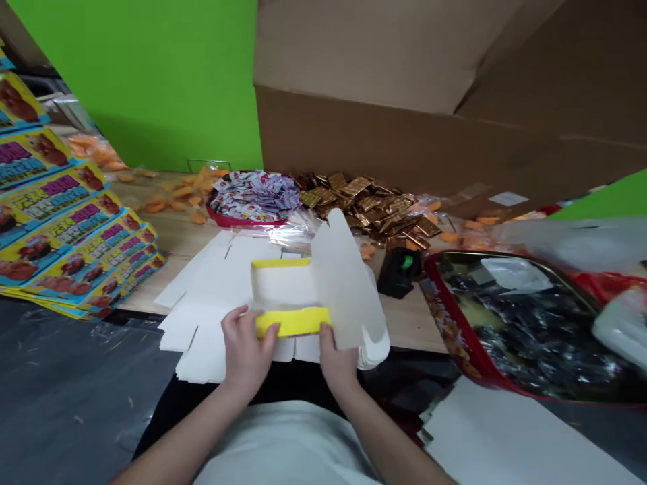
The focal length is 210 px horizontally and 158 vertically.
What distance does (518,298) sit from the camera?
0.605 meters

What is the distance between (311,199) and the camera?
599 mm

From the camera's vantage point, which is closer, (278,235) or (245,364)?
(245,364)

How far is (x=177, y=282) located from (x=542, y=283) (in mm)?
819

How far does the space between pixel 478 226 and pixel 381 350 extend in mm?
602

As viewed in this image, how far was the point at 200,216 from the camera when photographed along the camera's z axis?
22.19 inches

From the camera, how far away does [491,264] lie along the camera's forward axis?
0.601m

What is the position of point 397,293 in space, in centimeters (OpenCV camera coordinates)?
(16.2, 15.5, 51.9)

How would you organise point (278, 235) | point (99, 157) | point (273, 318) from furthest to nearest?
1. point (99, 157)
2. point (278, 235)
3. point (273, 318)

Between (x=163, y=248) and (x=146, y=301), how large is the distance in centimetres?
17.7

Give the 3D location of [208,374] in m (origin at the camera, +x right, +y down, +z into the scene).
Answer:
(-0.190, 0.290, 0.320)

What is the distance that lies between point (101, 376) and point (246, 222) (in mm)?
1080

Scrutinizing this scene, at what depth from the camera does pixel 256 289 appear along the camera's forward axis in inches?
16.97

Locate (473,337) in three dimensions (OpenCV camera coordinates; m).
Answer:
(0.259, 0.224, 0.428)

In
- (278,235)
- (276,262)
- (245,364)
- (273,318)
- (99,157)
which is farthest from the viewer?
(99,157)

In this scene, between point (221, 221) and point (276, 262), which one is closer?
point (276, 262)

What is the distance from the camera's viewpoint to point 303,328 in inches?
14.33

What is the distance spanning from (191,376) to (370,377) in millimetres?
969

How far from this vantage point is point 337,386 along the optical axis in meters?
0.308

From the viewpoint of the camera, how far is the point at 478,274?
0.574 meters

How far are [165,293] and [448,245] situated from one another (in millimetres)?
765

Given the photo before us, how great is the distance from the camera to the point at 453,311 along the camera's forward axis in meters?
0.473

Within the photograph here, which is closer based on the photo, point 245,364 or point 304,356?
point 245,364
